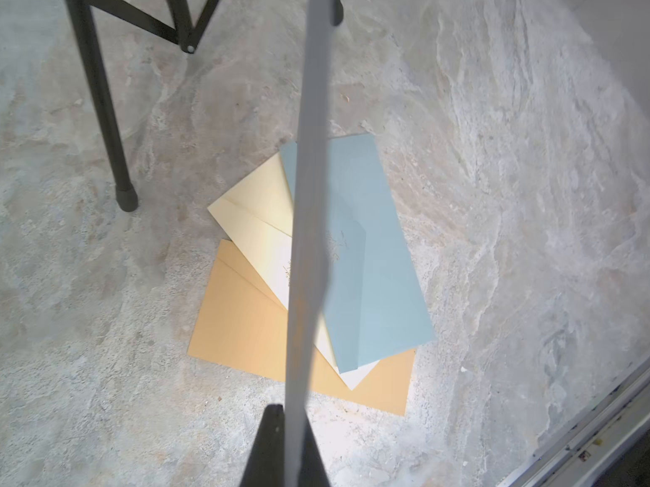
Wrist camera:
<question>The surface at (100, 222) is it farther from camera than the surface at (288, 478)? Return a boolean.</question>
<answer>True</answer>
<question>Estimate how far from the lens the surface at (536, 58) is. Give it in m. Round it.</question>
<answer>0.40</answer>
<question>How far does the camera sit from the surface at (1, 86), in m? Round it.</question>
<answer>0.24</answer>
